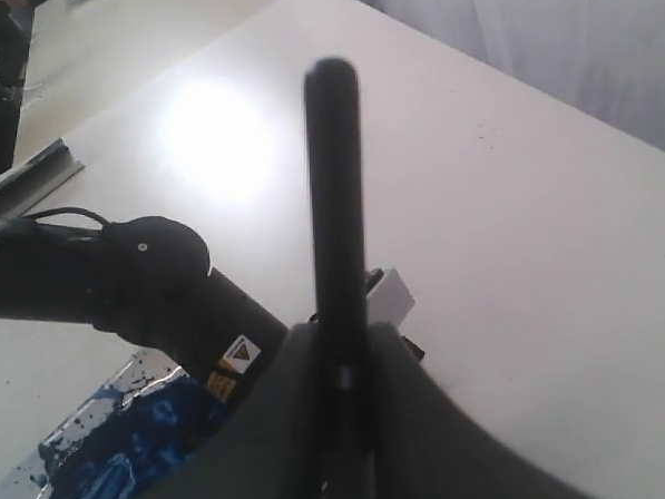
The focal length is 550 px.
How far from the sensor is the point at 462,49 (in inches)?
36.92

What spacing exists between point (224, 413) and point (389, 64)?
0.491m

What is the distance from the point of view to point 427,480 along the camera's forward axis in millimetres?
65

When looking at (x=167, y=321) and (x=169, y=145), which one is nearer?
(x=167, y=321)

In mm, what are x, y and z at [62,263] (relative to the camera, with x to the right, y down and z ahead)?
(-153, 8, 316)

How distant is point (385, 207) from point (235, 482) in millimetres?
472

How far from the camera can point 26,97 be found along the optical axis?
1.368 metres

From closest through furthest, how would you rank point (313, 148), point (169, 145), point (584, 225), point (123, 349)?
1. point (313, 148)
2. point (584, 225)
3. point (123, 349)
4. point (169, 145)

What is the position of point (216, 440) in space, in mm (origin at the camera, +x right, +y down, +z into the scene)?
(-16, 26, 78)

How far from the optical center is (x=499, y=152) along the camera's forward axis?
515 millimetres

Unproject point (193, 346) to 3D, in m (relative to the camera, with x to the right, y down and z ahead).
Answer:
(-0.080, 0.056, 0.320)

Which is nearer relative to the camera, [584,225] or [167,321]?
[167,321]

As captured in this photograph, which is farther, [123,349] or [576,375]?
[123,349]

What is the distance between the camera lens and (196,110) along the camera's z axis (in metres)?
0.873

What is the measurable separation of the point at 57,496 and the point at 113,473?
5.2 centimetres

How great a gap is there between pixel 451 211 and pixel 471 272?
75 mm

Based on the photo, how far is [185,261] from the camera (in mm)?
332

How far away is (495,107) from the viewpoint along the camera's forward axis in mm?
562

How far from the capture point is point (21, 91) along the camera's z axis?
141.0 cm

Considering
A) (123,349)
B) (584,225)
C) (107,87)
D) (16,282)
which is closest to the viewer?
(16,282)

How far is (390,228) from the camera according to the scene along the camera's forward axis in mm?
508

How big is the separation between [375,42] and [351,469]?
0.749m

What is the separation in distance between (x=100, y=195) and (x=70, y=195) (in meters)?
0.078
